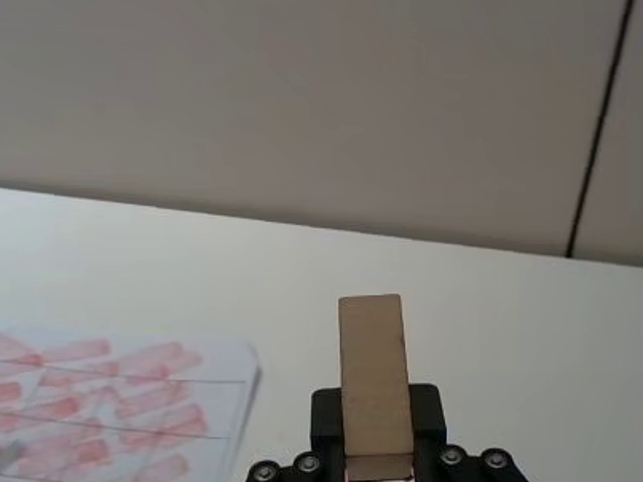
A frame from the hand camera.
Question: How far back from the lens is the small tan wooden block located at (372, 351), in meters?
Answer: It's 0.168 m away.

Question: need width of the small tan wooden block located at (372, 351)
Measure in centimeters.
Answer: 1.7 cm, roughly.

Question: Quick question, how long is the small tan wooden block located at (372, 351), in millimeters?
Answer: Roughly 48 mm at its longest.

